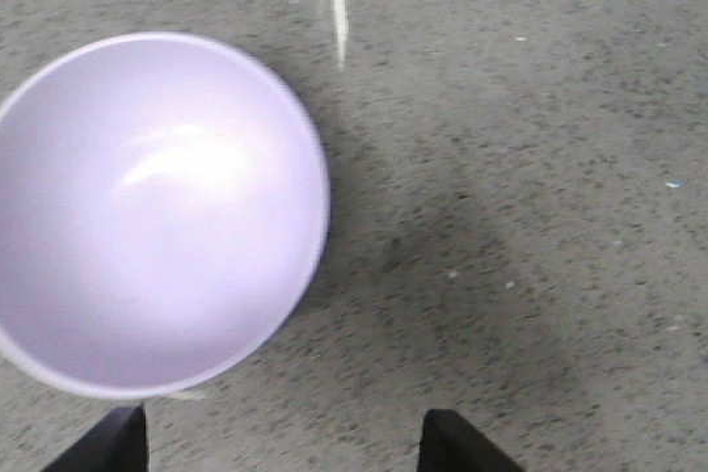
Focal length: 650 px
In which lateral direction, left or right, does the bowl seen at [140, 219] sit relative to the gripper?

Confirmed: left.

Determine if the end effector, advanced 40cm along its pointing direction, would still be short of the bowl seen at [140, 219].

No.

